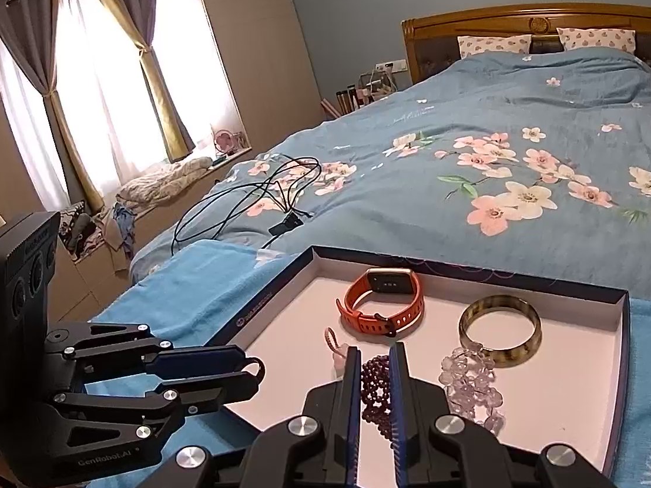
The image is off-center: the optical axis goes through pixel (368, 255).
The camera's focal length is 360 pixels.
<question>Along the camera axes (x right, y down, z forward), how far is the orange watch from the camera in each direction? Give signed values in centimetres.</question>
<answer>(0.5, 0.9, 32.0)</answer>
